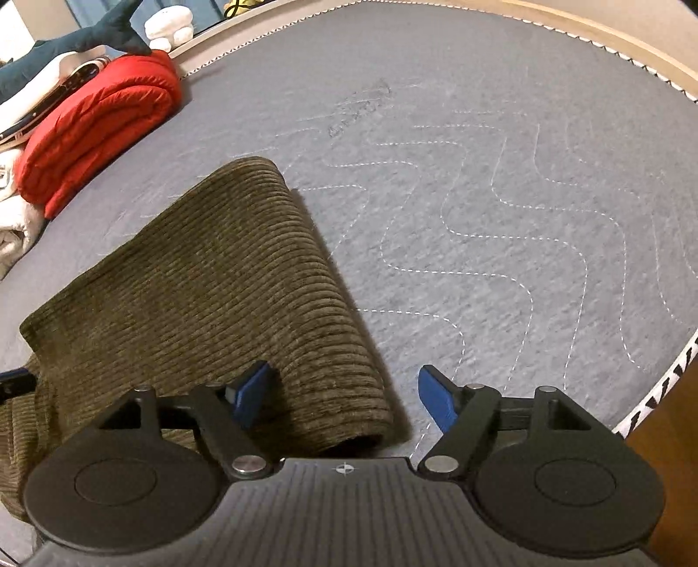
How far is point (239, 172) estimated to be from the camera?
0.197m

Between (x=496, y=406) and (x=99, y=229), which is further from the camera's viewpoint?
(x=99, y=229)

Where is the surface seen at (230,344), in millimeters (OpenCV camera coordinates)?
(-60, 25, 157)

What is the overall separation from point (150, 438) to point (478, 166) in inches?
10.03

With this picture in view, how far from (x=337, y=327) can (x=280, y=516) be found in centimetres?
10.0

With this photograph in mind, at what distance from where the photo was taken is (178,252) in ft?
0.635

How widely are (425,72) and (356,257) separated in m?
0.329

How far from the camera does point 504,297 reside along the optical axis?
0.161 meters

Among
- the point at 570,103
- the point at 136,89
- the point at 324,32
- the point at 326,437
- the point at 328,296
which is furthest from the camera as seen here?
the point at 324,32

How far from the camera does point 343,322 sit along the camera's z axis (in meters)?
0.143

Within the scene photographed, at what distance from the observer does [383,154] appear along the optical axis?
0.865 feet

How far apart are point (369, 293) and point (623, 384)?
15.1 cm

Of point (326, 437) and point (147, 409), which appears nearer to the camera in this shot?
point (147, 409)

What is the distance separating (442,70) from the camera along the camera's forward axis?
34.9 centimetres

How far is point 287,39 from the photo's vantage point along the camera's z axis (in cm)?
79.5

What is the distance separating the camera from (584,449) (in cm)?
5.2

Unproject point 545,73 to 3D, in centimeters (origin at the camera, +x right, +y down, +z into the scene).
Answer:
(25.2, -28.5, 29.0)

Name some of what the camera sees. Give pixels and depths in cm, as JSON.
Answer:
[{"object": "folded red blanket", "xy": [96, 127], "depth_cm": 56.9}, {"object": "brown corduroy pants", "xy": [209, 288], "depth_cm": 18.0}, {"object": "grey quilted mattress", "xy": [501, 196], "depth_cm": 19.9}]
